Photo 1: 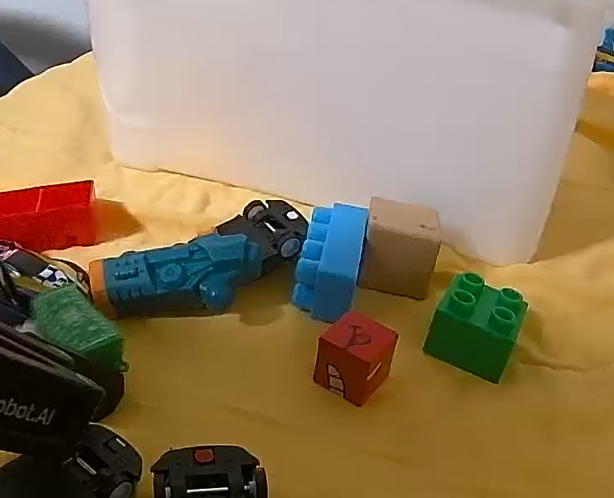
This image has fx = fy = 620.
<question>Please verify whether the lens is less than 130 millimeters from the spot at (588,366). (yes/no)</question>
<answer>No.</answer>
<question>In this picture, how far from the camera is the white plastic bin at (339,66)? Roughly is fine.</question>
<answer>271 millimeters from the camera.</answer>
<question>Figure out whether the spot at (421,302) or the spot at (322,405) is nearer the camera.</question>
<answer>That would be the spot at (322,405).</answer>
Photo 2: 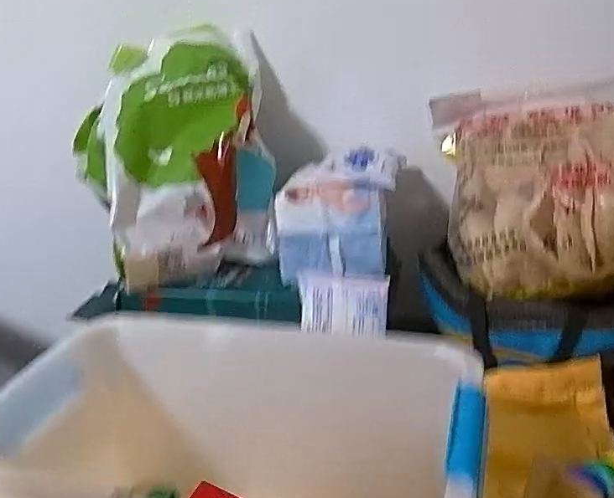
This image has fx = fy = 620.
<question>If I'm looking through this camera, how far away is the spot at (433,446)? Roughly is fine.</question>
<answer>Maybe 386 millimeters.</answer>
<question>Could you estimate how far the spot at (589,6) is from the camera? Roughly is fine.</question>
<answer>Around 625 millimeters.</answer>
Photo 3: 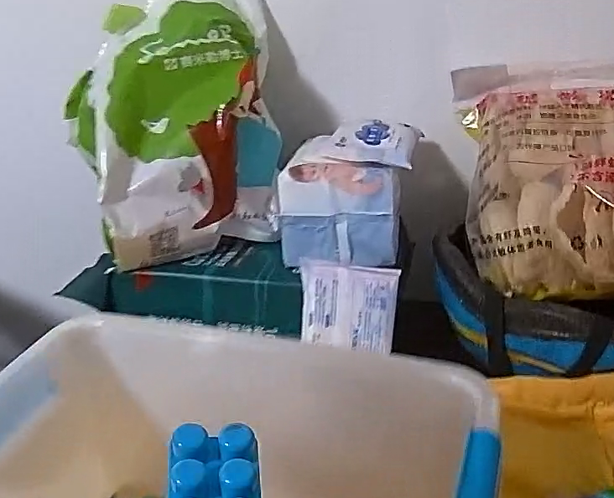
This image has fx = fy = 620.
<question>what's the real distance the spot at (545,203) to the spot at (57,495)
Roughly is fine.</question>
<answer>Estimated: 433 millimeters.</answer>
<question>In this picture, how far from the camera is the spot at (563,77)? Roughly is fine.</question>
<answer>The depth is 597 millimeters.</answer>
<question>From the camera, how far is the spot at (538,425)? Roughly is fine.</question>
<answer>Roughly 467 millimeters.</answer>
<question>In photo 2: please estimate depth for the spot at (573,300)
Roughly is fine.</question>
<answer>It's roughly 539 millimeters from the lens.</answer>
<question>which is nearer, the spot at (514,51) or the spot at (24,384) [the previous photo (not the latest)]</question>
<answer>I'd say the spot at (24,384).</answer>
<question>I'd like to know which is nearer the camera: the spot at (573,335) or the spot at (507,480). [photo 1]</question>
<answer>The spot at (507,480) is closer to the camera.</answer>
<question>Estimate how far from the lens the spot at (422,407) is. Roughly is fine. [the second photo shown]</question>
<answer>Looks like 382 millimeters.</answer>
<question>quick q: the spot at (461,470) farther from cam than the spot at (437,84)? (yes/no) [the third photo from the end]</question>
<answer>No.</answer>
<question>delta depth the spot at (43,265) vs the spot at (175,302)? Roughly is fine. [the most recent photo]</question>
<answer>The spot at (43,265) is 290 millimeters farther back.</answer>
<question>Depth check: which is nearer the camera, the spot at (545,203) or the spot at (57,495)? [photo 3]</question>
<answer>Closer: the spot at (57,495)</answer>
